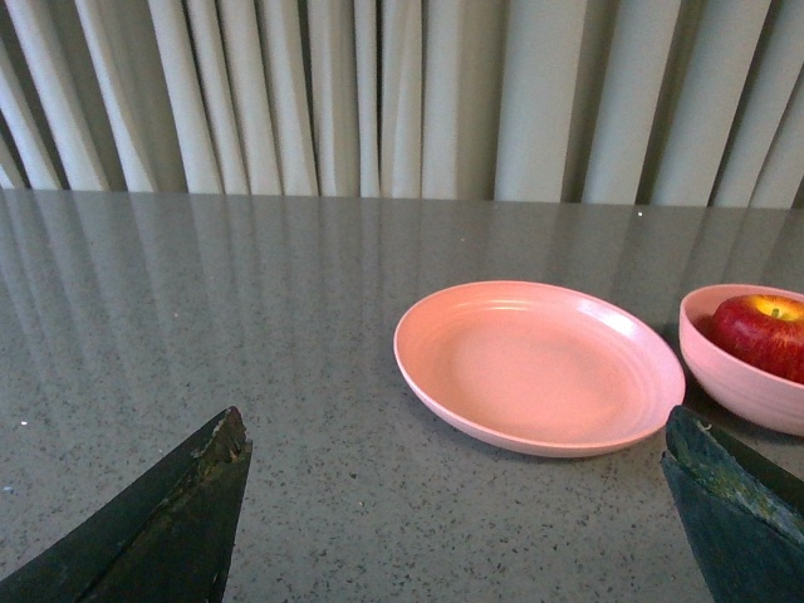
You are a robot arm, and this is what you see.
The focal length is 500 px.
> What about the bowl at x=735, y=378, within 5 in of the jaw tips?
No
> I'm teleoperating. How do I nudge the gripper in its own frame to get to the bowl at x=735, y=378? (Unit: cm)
right by 18.7, down by 11.2 and forward by 15.4
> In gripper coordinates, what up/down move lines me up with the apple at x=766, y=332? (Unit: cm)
down by 10.0
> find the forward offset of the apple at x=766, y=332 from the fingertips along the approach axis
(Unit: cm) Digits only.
18.6
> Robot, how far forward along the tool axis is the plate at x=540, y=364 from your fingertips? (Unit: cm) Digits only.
22.3
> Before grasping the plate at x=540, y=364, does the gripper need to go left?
No
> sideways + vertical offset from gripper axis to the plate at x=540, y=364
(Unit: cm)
right by 9.4 and down by 15.2
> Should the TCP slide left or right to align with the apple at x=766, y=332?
right
